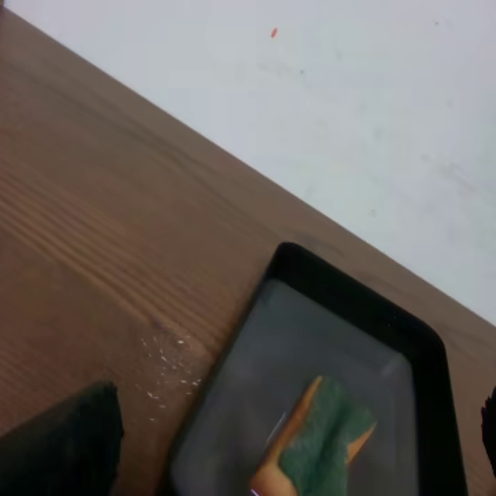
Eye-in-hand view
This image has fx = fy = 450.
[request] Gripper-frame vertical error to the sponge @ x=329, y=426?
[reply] 6.3 in down.
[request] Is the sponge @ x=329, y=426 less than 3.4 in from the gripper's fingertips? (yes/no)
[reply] No.
